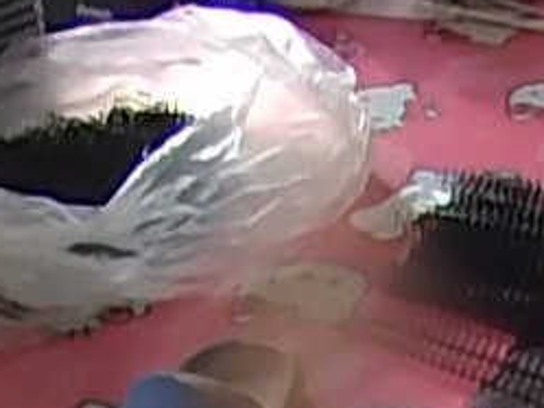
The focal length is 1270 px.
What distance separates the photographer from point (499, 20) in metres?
1.20

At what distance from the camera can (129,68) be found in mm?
1006

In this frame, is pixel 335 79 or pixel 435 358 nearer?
pixel 435 358

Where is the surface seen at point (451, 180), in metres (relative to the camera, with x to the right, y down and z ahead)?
(0.124, -0.017, 0.883)

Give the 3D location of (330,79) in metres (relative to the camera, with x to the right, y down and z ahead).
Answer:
(0.040, -0.084, 0.859)

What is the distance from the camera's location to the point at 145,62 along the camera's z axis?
3.331ft

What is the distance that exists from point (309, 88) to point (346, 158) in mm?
57

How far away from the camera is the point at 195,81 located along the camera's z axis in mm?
1004

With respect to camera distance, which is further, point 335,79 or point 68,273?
point 335,79

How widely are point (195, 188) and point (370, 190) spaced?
0.449ft

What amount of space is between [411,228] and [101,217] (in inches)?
7.87

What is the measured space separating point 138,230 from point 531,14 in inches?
22.18

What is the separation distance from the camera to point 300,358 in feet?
2.31

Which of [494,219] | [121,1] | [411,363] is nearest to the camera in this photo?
[411,363]

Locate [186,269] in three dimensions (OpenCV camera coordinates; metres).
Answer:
(-0.053, 0.041, 0.785)

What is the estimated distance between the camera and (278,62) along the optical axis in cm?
90.2

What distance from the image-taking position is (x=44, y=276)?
0.76 metres

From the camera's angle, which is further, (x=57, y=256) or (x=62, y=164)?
(x=62, y=164)

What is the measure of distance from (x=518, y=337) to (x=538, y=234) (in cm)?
9.1

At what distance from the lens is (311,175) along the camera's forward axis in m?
0.84

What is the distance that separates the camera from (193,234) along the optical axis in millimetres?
791

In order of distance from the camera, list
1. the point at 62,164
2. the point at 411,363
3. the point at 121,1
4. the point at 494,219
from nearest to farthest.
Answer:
the point at 411,363 → the point at 494,219 → the point at 62,164 → the point at 121,1

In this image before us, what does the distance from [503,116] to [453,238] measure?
0.838 ft
